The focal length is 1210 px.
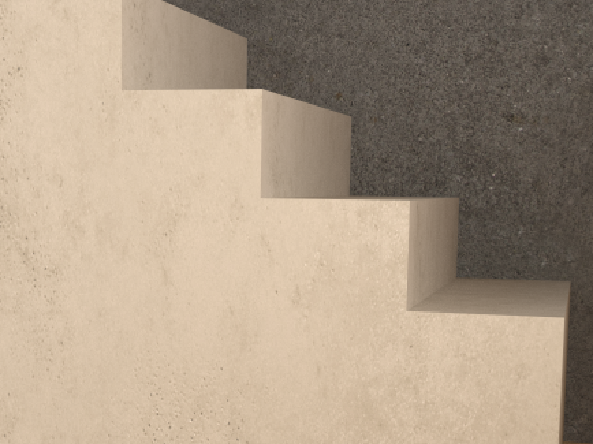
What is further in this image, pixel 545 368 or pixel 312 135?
pixel 312 135

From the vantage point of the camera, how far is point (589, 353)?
8.89 feet

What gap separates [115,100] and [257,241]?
0.35 meters

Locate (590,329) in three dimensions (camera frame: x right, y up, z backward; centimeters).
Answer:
(65, -24, -271)

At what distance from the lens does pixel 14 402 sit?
7.08 feet

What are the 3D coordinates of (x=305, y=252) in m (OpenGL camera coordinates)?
(0.01, -0.05, -2.03)

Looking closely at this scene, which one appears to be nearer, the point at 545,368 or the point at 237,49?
the point at 545,368

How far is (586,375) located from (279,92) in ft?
3.11

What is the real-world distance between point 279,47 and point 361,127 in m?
0.27

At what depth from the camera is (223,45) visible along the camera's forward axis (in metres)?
2.68

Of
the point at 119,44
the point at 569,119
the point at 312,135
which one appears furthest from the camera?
the point at 569,119

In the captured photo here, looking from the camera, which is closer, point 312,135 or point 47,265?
point 47,265

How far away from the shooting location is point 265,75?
2.86 m

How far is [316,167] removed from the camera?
2466mm

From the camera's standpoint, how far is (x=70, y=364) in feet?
6.99

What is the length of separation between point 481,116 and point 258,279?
0.91 m

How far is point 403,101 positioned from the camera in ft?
9.16

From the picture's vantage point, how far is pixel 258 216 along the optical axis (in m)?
2.05

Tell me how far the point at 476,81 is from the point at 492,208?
28 cm

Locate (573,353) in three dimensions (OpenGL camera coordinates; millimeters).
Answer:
(614, -293, -2717)

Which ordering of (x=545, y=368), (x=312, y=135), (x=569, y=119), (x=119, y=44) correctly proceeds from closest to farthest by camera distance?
(x=545, y=368)
(x=119, y=44)
(x=312, y=135)
(x=569, y=119)

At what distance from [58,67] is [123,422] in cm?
63

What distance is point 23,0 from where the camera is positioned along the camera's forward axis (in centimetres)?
213
